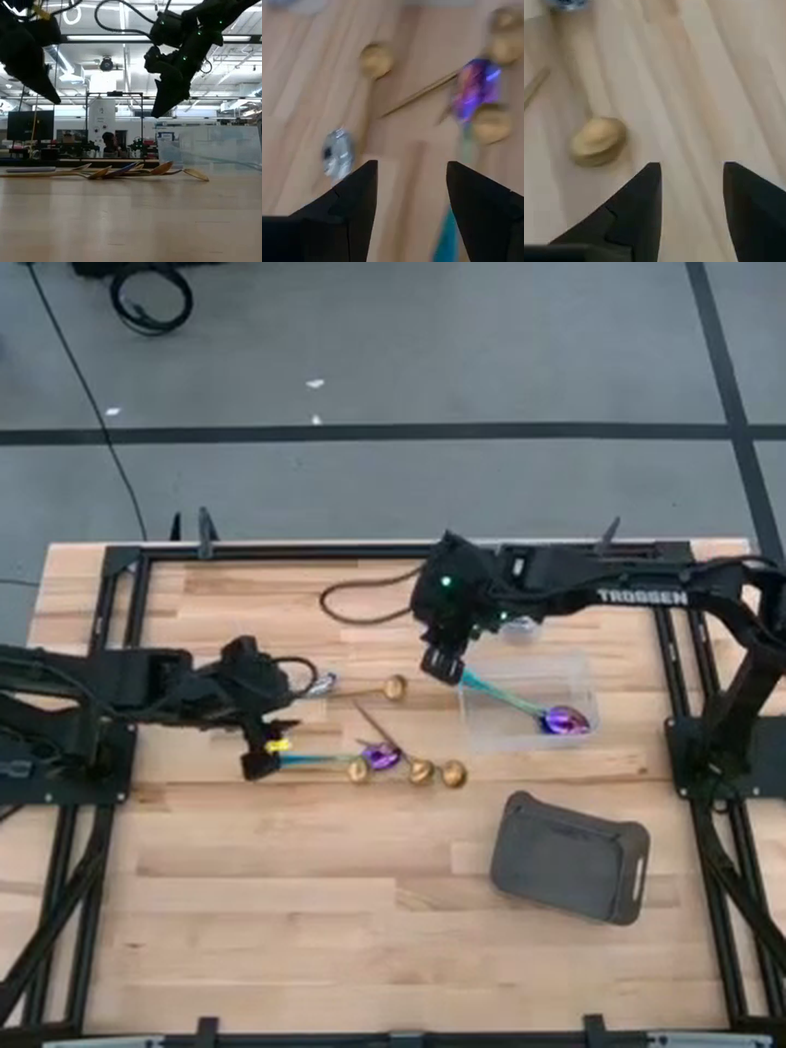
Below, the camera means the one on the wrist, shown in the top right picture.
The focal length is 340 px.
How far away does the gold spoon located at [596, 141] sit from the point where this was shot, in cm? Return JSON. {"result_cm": 22.6}
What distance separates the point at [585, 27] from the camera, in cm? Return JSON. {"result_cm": 25.1}
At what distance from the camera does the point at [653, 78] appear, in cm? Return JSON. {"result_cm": 24.4}
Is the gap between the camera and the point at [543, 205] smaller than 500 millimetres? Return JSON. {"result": true}
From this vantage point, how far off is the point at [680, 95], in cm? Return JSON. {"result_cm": 24.1}
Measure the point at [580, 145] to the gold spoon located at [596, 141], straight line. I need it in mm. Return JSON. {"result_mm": 12}
